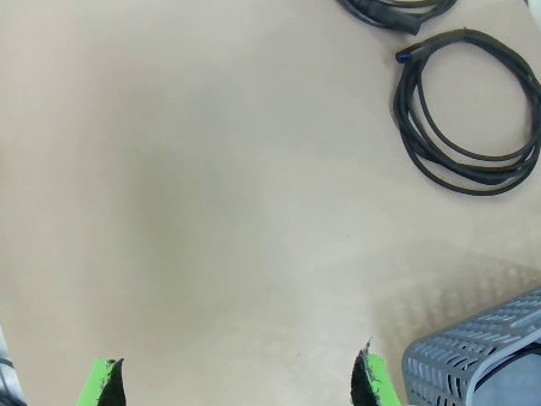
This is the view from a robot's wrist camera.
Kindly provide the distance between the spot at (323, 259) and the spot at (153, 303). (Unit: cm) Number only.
13.5
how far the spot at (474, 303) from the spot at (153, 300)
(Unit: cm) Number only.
26.7
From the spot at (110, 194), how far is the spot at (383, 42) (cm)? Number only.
27.1
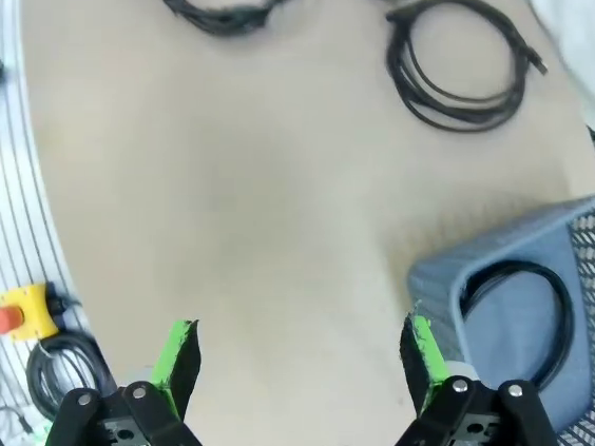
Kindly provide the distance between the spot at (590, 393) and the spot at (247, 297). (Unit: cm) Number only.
44.9
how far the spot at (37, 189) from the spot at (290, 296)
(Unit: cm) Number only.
41.9
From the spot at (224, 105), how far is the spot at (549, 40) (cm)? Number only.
39.0
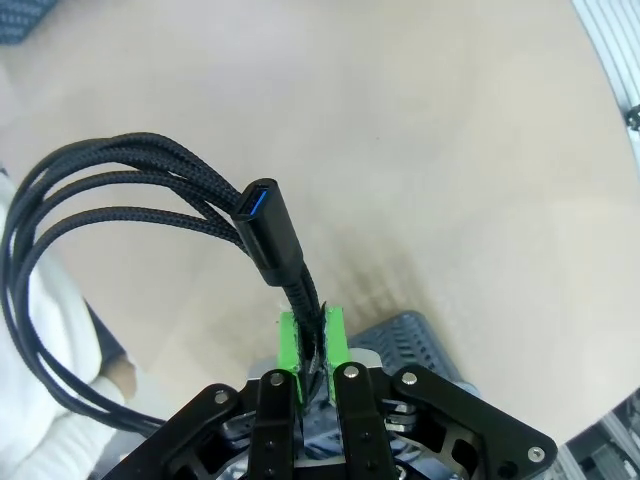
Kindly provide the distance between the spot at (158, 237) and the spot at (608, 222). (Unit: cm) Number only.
46.8
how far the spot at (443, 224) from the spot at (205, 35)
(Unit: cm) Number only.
26.7
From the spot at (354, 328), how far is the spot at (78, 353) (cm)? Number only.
30.9
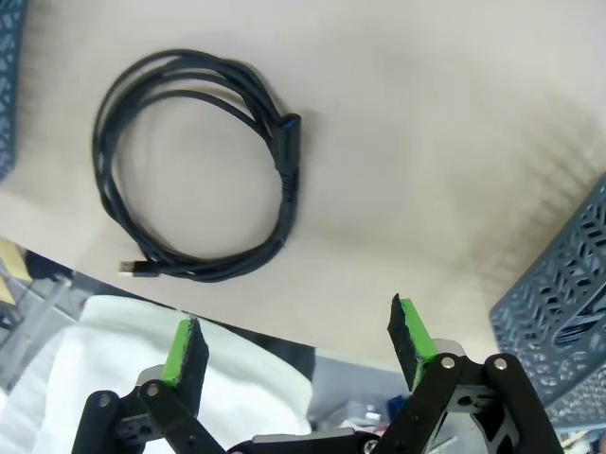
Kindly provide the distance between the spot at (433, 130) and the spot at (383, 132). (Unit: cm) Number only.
3.4
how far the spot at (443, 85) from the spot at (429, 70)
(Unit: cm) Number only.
1.4
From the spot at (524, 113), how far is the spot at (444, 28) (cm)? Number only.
8.2
